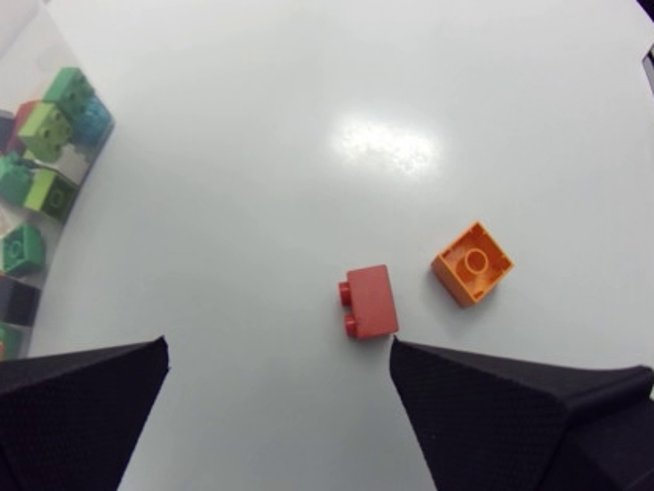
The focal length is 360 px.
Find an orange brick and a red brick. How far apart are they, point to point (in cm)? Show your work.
Orange brick: pixel (472, 263), depth: about 16.8 cm
Red brick: pixel (370, 302), depth: about 15.6 cm
Offset across the image: about 6.3 cm
Depth offset = 16.8 - 15.6 = 1.2 cm
Total distance = sqrt(offset across the image^2 + depth offset^2) = sqrt(6.3^2 + 1.2^2) = 6.4 cm
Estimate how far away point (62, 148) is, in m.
0.215
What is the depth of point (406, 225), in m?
0.194
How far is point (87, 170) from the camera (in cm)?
25.0
